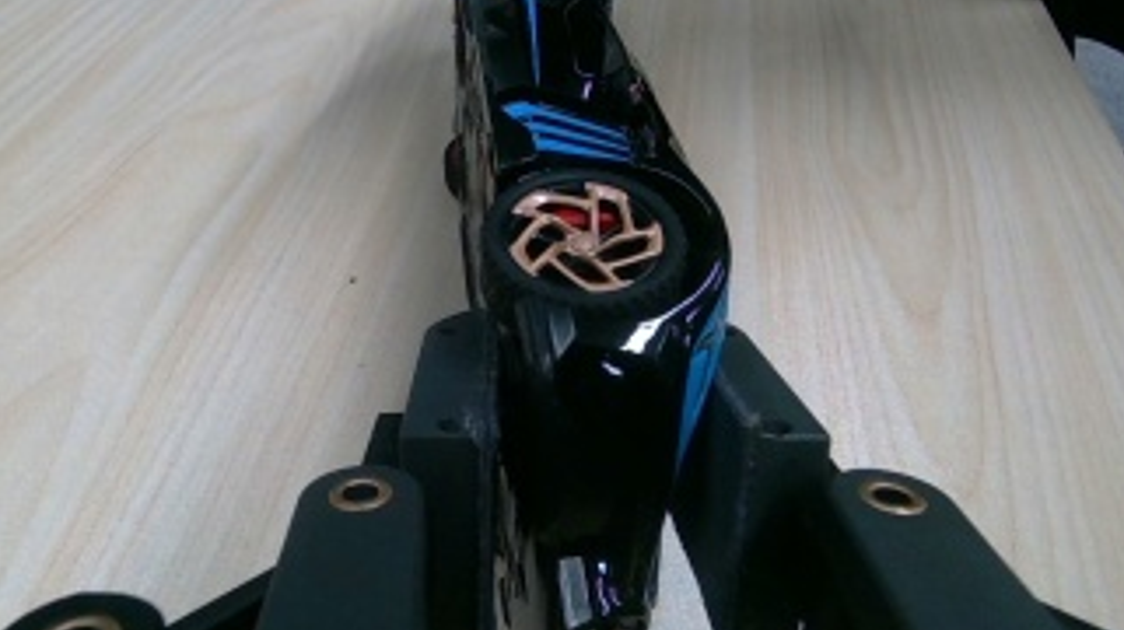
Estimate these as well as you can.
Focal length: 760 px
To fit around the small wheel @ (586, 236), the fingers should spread 18mm.
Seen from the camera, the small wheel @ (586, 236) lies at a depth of 69mm.
